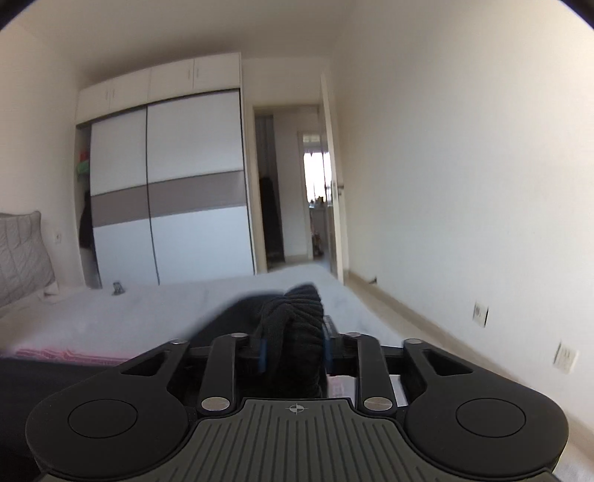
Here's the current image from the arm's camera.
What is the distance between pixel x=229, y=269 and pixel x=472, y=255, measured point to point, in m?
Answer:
Around 1.742 m.
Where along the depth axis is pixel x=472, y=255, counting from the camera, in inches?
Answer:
Around 40.7 in.
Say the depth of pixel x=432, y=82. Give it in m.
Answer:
Around 1.038 m.
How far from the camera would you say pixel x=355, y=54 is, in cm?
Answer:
Around 167.5 cm.
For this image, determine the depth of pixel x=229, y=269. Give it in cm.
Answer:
Around 217.5 cm.
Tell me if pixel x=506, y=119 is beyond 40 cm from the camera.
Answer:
Yes.
